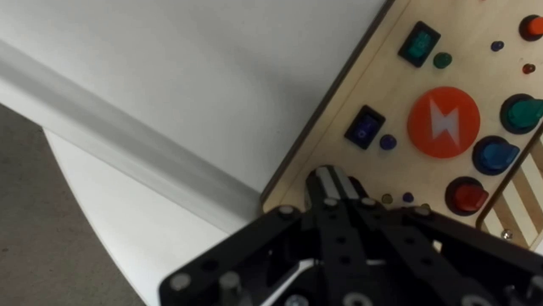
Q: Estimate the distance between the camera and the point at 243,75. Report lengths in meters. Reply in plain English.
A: Depth: 0.196 m.
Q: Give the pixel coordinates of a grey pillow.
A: I can't tell, because I don't see any grey pillow.
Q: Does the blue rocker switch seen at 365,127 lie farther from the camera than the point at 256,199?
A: No
